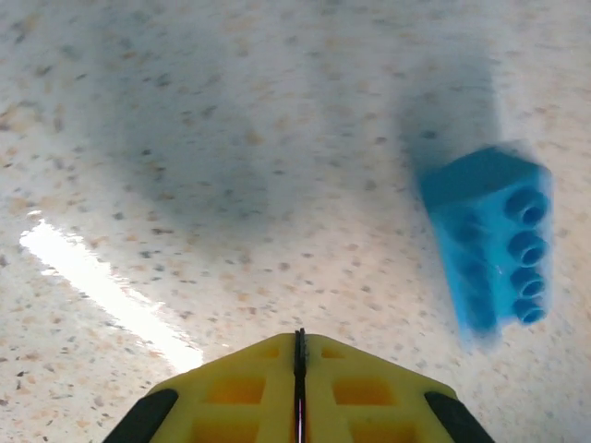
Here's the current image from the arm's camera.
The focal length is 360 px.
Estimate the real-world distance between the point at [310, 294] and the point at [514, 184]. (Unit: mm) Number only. 75
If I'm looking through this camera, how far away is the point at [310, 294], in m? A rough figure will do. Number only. 0.13
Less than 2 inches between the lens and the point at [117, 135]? no
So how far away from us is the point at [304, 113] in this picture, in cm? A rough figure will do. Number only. 11
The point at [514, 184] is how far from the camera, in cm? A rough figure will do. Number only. 10
